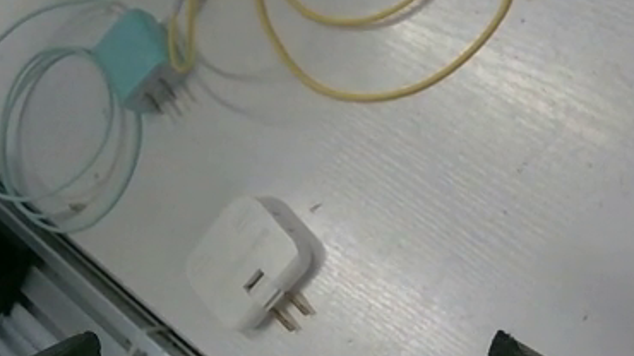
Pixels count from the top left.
1. If this picture were rotated 90 degrees counterclockwise, which of the white charger or the teal plug would be further left?
The teal plug.
2. If the teal plug were moved halfway toward the white charger, would it then be left of the white charger in the camera's view?
Yes.
3. Setting something down next to the white charger but not between the teal plug and the white charger, which side of the white charger should it go, right or left?
Right.
